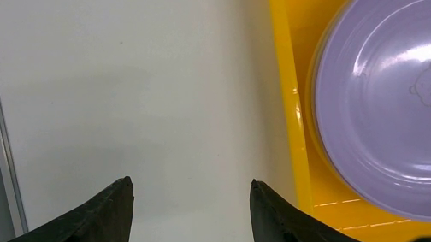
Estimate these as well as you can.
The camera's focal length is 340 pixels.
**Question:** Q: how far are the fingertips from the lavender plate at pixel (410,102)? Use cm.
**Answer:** About 19.7 cm

